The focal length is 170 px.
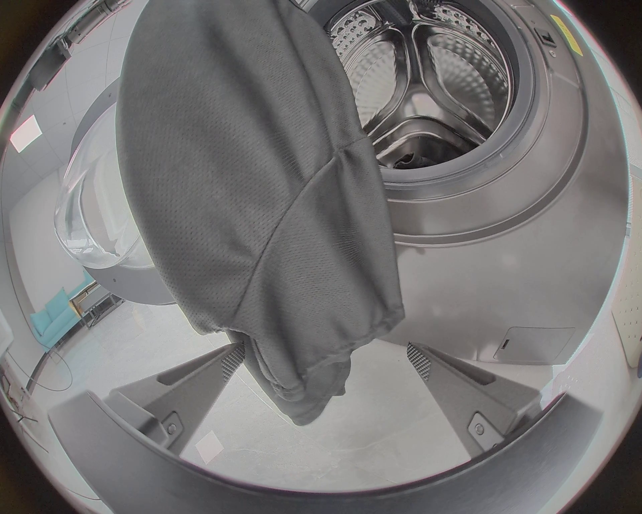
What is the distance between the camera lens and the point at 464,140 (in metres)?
0.28

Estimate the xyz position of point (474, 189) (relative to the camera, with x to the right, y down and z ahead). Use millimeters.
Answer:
(164, -73, 141)

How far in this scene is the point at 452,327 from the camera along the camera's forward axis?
22.8 cm

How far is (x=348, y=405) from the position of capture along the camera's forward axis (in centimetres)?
24.0

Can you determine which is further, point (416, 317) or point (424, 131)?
point (424, 131)

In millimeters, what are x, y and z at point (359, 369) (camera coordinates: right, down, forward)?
(76, 221, 299)

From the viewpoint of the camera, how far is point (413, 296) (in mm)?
250

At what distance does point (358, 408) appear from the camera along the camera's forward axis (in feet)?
0.76

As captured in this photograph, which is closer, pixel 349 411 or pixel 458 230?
pixel 458 230

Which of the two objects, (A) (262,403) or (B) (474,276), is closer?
(B) (474,276)

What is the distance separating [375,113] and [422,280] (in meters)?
0.43

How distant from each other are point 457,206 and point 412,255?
86mm

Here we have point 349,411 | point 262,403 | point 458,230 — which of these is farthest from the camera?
point 262,403

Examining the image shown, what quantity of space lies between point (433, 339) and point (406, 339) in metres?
0.06

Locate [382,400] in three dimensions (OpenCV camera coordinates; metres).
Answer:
(0.103, 0.242, 0.231)

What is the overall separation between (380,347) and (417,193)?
306 mm

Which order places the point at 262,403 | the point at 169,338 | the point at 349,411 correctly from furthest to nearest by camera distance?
the point at 169,338 → the point at 262,403 → the point at 349,411

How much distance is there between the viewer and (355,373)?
11.64 inches

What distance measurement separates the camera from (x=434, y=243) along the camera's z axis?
0.633ft

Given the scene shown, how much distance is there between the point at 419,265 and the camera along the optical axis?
219 millimetres

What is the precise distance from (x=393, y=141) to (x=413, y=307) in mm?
409

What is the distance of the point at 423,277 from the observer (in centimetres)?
22.5

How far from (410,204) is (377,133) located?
33.9cm
